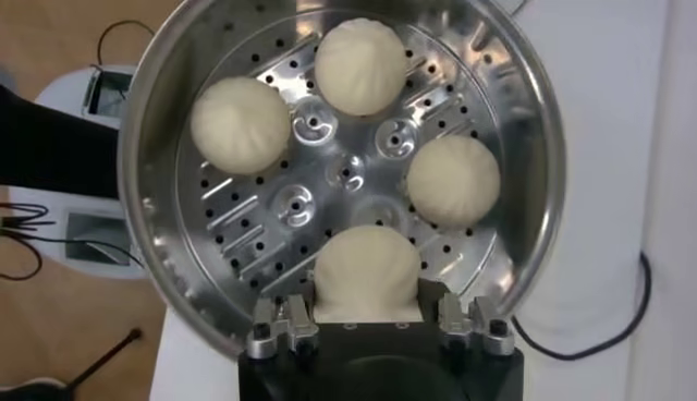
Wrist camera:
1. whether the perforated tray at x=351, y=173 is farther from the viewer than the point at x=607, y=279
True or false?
false
